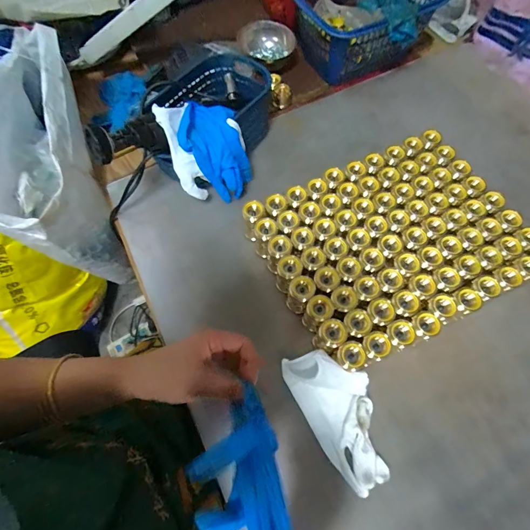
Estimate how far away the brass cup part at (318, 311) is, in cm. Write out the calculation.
Endpoints: (303, 324), (330, 299)
True span ≈ 4.6 cm
Span in pixels = √((330 - 303)² + (324 - 299)²) = 37 px
Focal length ≈ 310 px
Distance = focal length × true span / span in pixels = 310 × 4.6 / 37 = 38.5 cm
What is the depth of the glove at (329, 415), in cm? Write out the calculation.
Endpoints: (311, 351), (384, 483)
True span ≈ 16.9 cm
Span in pixels = √((384 - 311)² + (483 - 351)²) = 151 px
Distance = focal length × true span / span in pixels = 310 × 16.9 / 151 = 34.7 cm
